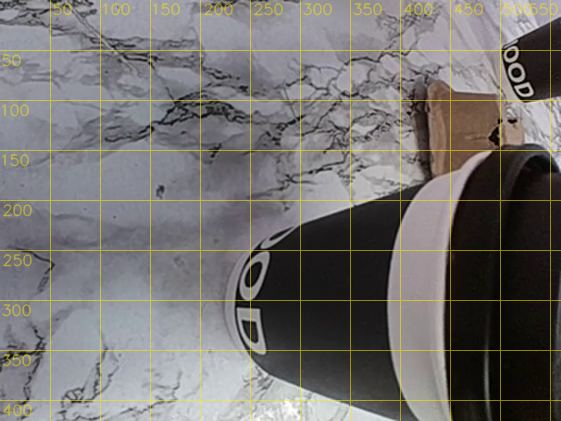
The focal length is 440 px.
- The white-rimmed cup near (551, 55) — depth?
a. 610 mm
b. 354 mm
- b
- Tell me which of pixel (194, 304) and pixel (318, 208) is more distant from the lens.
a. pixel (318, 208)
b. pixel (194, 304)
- a
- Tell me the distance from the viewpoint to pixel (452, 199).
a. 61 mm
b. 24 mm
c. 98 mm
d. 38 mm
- c
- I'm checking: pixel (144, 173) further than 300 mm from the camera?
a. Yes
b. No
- b
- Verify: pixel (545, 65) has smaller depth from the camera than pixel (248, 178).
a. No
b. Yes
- a
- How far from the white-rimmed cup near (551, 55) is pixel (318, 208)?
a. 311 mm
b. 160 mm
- a
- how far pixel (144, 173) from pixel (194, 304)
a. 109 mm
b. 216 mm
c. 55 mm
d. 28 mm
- c
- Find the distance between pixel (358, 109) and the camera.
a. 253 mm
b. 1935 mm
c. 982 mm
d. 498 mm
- a
